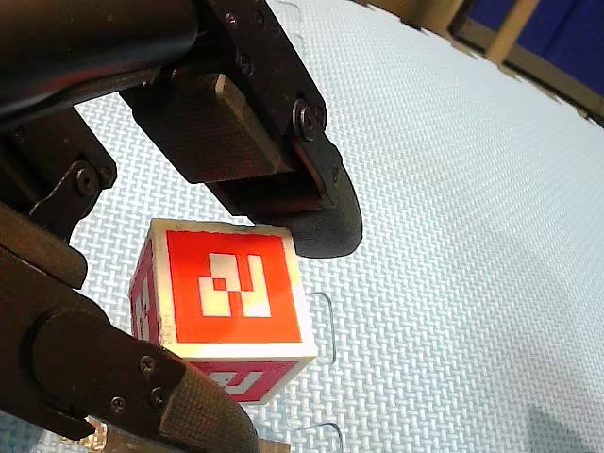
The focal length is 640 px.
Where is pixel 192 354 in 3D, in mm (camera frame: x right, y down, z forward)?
(-14, 18, 123)

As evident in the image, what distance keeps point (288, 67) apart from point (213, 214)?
0.133 metres

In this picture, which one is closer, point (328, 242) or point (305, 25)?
point (328, 242)

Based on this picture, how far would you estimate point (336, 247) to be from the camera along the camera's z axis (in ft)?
0.500

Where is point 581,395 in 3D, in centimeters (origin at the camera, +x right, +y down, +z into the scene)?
(15.3, 6.6, 26.4)

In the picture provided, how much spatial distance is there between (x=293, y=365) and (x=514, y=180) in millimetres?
291

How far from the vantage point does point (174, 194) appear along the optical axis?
0.247 m

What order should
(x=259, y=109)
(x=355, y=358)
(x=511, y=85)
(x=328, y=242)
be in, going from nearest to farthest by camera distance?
1. (x=259, y=109)
2. (x=328, y=242)
3. (x=355, y=358)
4. (x=511, y=85)

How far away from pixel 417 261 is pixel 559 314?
9.2cm

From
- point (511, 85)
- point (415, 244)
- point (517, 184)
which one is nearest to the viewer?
point (415, 244)

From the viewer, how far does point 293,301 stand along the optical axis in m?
0.138

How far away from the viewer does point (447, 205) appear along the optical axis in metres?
0.319

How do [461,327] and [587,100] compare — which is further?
[587,100]

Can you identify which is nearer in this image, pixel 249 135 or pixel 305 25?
pixel 249 135

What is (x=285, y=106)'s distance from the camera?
0.392ft

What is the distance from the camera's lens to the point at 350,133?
0.329m

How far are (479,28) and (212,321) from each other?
8.654ft

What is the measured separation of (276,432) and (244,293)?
7.7 cm

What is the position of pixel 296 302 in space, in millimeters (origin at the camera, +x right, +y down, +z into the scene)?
(6, 9, 138)

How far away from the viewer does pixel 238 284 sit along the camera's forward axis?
0.135 metres

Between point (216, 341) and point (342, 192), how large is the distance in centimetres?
4.3

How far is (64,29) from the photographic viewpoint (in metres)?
0.071

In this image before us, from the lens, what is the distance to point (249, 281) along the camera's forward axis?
0.448 feet
